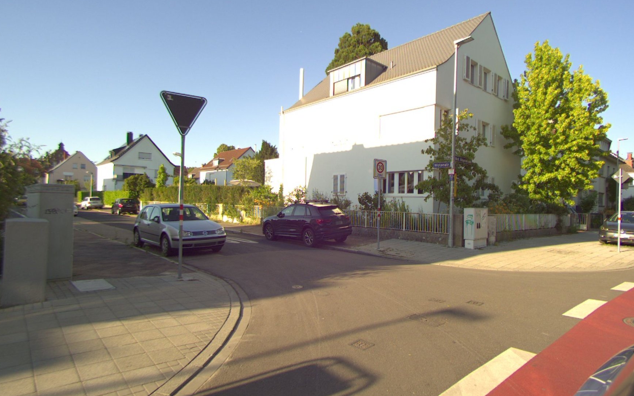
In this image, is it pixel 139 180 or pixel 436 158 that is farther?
pixel 139 180

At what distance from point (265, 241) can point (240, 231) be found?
3923mm

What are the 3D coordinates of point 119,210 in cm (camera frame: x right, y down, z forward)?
(-1806, 111, 3277)

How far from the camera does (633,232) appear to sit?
1506 cm

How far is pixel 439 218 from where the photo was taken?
1507 centimetres

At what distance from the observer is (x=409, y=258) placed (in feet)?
36.6

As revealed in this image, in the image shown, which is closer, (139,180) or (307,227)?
(307,227)

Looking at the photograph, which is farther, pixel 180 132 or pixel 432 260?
pixel 432 260

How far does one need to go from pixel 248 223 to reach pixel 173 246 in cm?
1261

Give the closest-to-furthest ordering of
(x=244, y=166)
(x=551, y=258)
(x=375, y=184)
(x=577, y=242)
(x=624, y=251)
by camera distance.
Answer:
(x=551, y=258), (x=624, y=251), (x=577, y=242), (x=375, y=184), (x=244, y=166)

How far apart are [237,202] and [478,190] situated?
14736 mm

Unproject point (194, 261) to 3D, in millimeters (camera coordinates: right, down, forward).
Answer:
(-3160, 1565, 9244)

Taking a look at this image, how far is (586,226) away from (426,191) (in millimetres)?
15371

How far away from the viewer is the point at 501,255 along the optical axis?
1138 centimetres

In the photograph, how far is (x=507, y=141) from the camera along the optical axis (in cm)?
2194

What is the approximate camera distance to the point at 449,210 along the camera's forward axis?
14.5 metres

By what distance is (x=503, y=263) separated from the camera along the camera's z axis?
33.6 ft

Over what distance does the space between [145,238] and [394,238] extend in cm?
947

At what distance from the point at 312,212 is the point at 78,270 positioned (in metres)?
7.99

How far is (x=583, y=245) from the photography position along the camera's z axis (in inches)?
563

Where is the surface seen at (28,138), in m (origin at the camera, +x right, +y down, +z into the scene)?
(-4.50, -0.90, 5.57)

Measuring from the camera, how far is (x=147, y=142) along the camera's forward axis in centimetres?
6299

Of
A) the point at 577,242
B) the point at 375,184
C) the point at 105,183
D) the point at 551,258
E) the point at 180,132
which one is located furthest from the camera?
the point at 105,183
